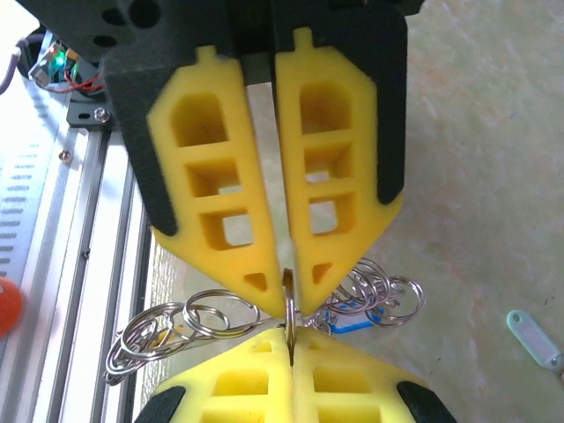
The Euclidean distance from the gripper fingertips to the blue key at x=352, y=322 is nineteen centimetres.
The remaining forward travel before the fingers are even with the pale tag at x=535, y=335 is fourteen centimetres.
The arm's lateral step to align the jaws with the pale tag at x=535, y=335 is twenty centimetres to the right.
